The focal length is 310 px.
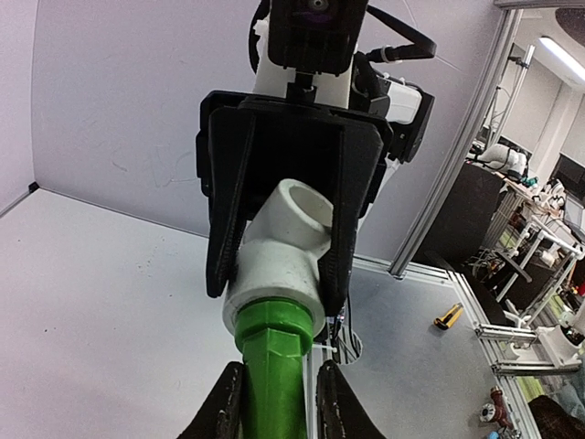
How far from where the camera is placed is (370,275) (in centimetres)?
76.0

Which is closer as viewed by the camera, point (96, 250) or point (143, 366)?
point (143, 366)

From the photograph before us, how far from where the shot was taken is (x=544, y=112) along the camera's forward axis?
3825 mm

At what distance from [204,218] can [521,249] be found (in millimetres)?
2094

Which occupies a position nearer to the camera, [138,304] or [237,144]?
[237,144]

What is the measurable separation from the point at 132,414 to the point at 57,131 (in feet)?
2.23

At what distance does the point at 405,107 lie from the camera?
392 mm

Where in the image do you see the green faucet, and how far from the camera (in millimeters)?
(270, 361), 84 millimeters

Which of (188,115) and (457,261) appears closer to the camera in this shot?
(188,115)

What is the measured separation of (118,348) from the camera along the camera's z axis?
0.42 m

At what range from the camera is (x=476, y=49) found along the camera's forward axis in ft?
1.68

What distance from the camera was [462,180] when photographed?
50.31 inches

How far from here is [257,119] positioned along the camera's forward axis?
142 mm

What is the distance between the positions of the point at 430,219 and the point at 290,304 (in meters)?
0.69

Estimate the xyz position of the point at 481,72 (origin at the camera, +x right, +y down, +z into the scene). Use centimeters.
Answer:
(42.6, -30.6, 53.4)

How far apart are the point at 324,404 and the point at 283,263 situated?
5.2 cm

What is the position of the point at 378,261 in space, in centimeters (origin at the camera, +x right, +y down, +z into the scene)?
(25.1, 12.6, 80.0)

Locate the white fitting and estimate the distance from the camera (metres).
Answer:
[281,265], 0.108 metres

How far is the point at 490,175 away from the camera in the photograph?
1.27 meters
